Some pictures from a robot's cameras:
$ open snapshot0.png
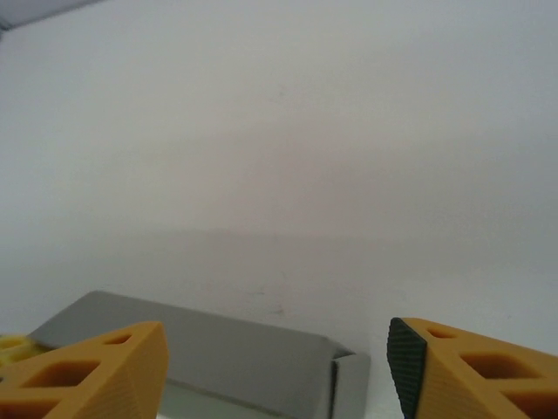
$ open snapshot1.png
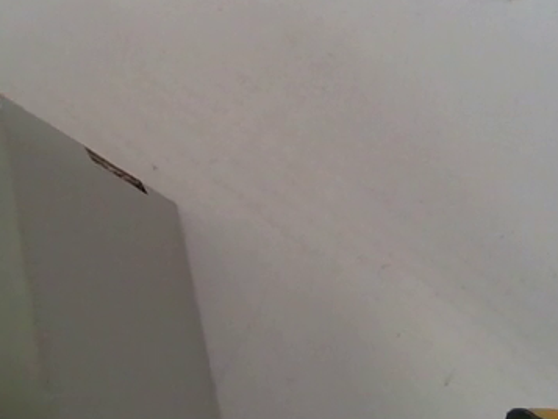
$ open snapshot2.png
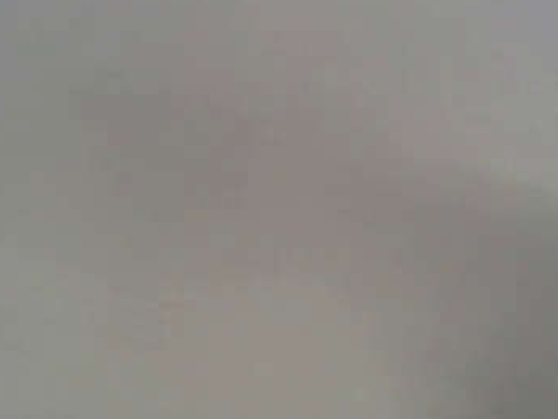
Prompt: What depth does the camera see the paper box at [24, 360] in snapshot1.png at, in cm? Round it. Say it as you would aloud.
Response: Eight centimetres.

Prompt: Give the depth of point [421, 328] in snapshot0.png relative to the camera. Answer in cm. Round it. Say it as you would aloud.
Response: Eight centimetres.

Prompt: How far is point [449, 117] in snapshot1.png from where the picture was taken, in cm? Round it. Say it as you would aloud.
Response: Eighteen centimetres.

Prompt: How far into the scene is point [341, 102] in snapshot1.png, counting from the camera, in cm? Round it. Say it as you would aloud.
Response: Eighteen centimetres.

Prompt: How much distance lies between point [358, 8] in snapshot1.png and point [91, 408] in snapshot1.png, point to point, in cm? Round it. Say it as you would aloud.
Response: Fourteen centimetres.

